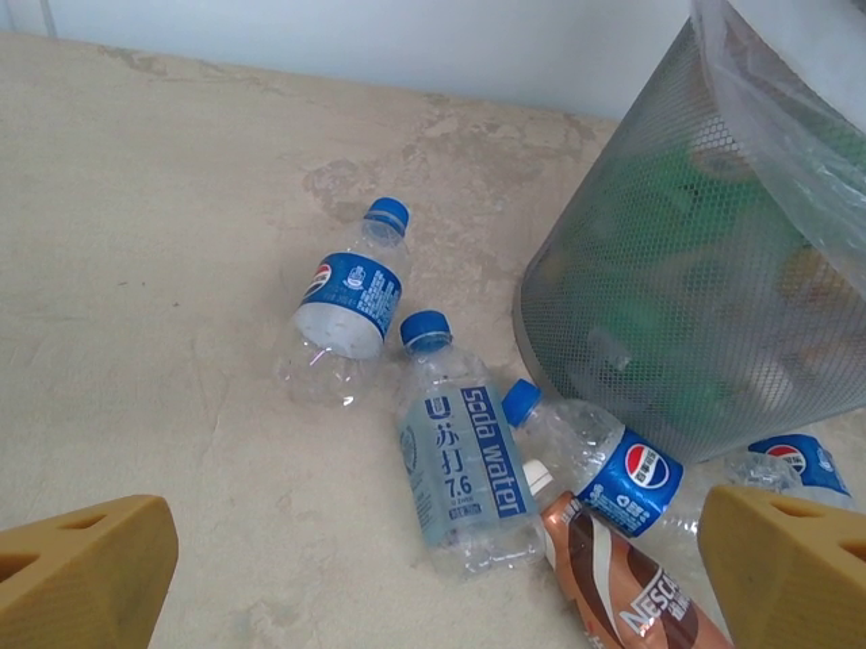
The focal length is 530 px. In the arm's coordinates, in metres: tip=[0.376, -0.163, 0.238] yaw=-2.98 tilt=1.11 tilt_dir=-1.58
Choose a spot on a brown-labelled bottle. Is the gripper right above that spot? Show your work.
Brown-labelled bottle: at (636, 595)
Where the gripper would land: (289, 631)
Error right in the image ≈ 0.169 m
Error up in the image ≈ 0.018 m
Image right, in the arm's axes = (cos(yaw), sin(yaw)) = (cos(-2.98), sin(-2.98)) = (-0.987, -0.161)
Image up, in the arm's axes = (-sin(yaw), cos(yaw)) = (0.161, -0.987)
Move = error right · image right + error up · image up = 0.169 · (-0.987, -0.161) + 0.018 · (0.161, -0.987) = (-0.164, -0.045) m
Goal = tip + move = (0.376, -0.163) + (-0.164, -0.045) = (0.212, -0.208) m
Length of the move = √((-0.164)² + (-0.045)²) = 0.170 m
Lined up (within 0.02 m)? 0.170 ≥ 0.02, so no
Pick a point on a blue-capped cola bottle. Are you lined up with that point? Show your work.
Blue-capped cola bottle: at (340, 318)
Where the gripper would land: (289, 631)
Error right in the image ≈ -0.001 m
Error up in the image ≈ 0.154 m
Image right, in the arm's axes = (cos(yaw), sin(yaw)) = (cos(-2.98), sin(-2.98)) = (-0.987, -0.161)
Image up, in the arm's axes = (-sin(yaw), cos(yaw)) = (0.161, -0.987)
Move = error right · image right + error up · image up = -0.001 · (-0.987, -0.161) + 0.154 · (0.161, -0.987) = (0.026, -0.152) m
Goal = tip + move = (0.376, -0.163) + (0.026, -0.152) = (0.402, -0.315) m
Length of the move = √(0.026² + (-0.152)²) = 0.154 m
Lined up (within 0.02 m)? 0.154 ≥ 0.02, so no
